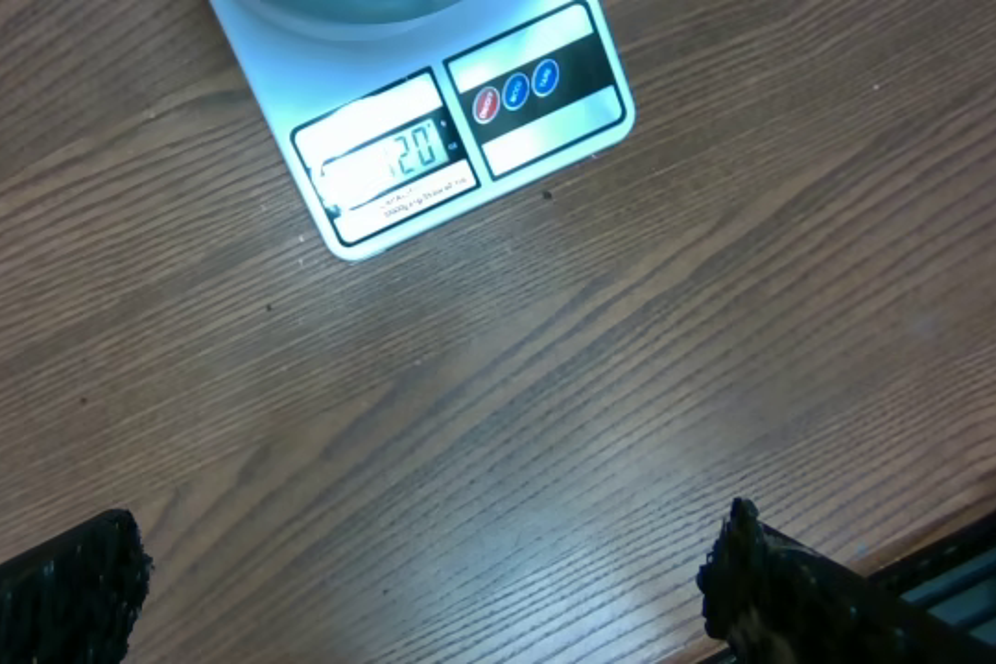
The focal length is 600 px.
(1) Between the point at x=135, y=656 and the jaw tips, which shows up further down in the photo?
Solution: The point at x=135, y=656.
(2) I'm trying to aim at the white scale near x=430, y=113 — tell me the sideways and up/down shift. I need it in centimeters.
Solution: Left 0.3 cm, up 4.4 cm.
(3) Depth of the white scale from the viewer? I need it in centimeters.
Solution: Around 26.2 cm.
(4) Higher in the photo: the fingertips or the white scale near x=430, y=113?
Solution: The white scale near x=430, y=113.
